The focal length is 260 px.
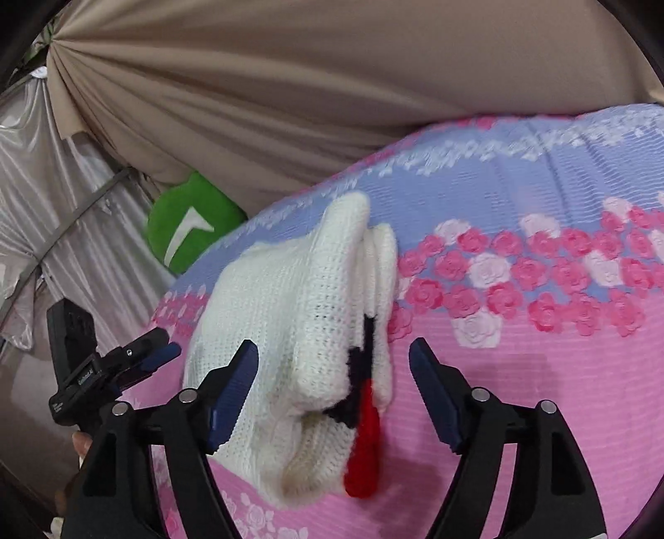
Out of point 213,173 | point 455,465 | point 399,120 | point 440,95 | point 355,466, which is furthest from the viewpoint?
point 213,173

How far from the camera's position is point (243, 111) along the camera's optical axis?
41.2 centimetres

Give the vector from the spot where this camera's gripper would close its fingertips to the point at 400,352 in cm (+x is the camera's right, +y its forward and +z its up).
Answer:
(4.7, 4.3, -1.4)

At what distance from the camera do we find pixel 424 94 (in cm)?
31.1

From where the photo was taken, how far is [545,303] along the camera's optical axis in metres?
0.125

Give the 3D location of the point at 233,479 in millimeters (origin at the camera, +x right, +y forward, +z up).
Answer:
(-85, 161, -170)

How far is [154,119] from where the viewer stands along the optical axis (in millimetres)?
420

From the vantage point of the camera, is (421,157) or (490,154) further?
(421,157)

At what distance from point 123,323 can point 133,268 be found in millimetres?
171

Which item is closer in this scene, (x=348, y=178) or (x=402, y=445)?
(x=402, y=445)

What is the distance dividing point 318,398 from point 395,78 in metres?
0.423

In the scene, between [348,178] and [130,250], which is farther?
[130,250]

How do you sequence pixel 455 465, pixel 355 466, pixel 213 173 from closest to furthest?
pixel 455 465, pixel 355 466, pixel 213 173

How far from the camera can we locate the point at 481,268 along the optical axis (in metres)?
0.176

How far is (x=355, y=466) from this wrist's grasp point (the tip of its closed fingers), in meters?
0.069

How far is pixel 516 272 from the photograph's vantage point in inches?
6.10

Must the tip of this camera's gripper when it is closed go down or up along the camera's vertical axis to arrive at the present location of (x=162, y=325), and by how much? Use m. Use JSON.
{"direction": "down", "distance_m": 0.072}

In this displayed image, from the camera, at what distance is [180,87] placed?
1.169 ft

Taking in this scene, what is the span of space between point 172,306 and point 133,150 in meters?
0.466

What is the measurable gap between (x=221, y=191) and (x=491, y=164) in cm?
62.2

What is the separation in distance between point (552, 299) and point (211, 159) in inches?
26.62

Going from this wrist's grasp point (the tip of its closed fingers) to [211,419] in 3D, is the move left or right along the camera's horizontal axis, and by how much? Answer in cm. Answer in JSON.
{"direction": "left", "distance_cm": 3.8}

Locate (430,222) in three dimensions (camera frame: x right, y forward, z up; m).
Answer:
(0.097, 0.239, 0.058)

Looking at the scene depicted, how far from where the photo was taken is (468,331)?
15.4 cm

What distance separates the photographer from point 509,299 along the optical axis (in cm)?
14.5

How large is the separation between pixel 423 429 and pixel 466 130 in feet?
1.243

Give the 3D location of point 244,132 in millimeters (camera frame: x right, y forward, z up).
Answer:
(-188, 461, 316)
